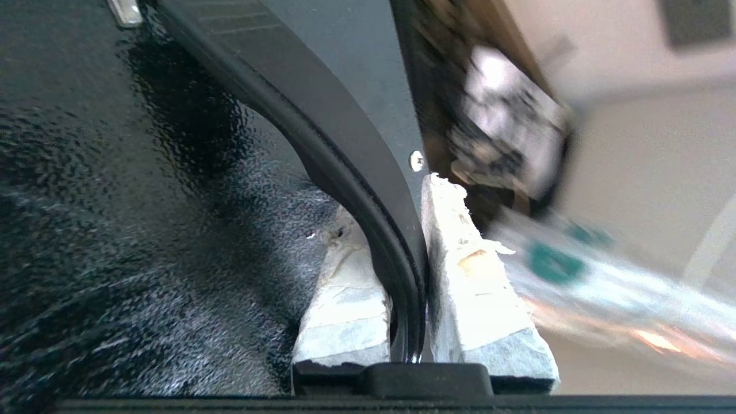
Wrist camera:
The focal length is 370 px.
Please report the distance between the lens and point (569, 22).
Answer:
Approximately 70.8 centimetres.
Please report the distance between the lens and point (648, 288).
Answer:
Approximately 50.5 centimetres.
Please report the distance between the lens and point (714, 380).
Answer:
Approximately 51.3 centimetres.
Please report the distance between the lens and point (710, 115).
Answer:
Approximately 68.6 centimetres.
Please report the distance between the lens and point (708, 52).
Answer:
Approximately 66.7 centimetres.
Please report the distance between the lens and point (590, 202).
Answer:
Approximately 76.5 centimetres.
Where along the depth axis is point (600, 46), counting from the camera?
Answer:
The camera is 73.1 centimetres from point (600, 46).
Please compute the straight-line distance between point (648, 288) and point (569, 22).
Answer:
51.0 centimetres
